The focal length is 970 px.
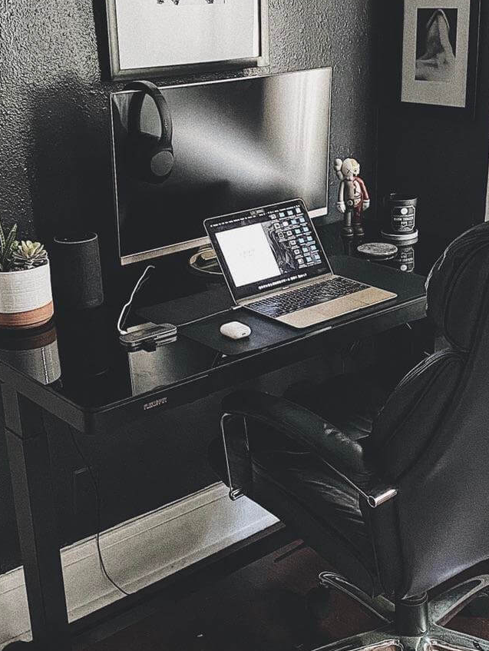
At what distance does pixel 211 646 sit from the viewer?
2240 mm

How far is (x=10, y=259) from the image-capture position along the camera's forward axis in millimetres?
1879

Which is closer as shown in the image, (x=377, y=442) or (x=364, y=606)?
(x=377, y=442)

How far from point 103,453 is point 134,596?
1.10ft

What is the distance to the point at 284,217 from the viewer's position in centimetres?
219

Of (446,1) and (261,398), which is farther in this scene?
(446,1)

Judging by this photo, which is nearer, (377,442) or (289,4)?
(377,442)

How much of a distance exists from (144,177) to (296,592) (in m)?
1.10

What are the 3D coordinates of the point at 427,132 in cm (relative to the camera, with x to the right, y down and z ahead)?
(49, -51, 257)

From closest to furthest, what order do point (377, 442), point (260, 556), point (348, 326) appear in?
point (377, 442) → point (348, 326) → point (260, 556)

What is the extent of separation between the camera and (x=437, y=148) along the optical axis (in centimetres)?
256

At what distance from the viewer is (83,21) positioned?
6.73 feet

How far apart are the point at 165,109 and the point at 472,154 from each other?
35.0 inches

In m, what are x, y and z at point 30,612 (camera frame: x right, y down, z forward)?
(-0.45, 0.60, 2.08)

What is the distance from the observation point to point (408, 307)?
6.69 feet

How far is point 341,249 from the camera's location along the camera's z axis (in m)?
2.43

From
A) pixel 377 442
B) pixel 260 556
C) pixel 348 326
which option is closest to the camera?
pixel 377 442

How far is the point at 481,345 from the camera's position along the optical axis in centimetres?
142

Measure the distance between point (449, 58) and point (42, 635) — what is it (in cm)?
166

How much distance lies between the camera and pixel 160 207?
2.09 meters

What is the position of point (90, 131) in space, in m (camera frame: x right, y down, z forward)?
(-0.33, -0.42, 2.12)

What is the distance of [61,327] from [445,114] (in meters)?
1.18

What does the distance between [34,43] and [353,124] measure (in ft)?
3.21
